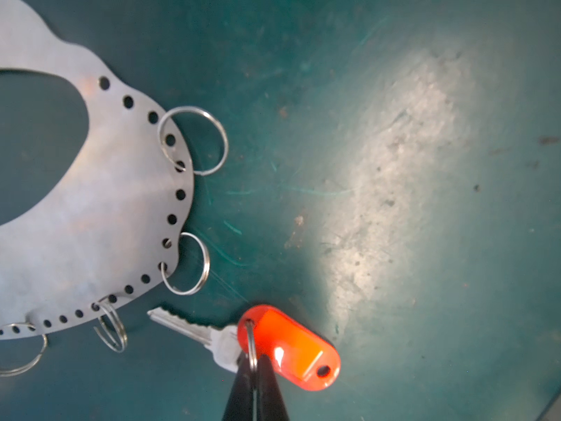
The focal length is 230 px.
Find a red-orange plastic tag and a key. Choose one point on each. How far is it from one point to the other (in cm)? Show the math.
Red-orange plastic tag: pixel (305, 358), depth ~ 9.4 cm
Key: pixel (218, 341), depth ~ 10.3 cm
Gap in the image plane ~ 3.6 cm
Depth gap = 10.3 - 9.4 = 0.9 cm
Straight-line distance = sqrt(gap in the image plane**2 + depth gap**2) = sqrt(3.6**2 + 0.9**2) = 3.7 cm
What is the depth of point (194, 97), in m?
0.082
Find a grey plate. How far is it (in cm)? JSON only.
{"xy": [34, 269], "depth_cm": 10.5}
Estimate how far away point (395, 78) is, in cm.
7.5
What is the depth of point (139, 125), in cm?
8.6
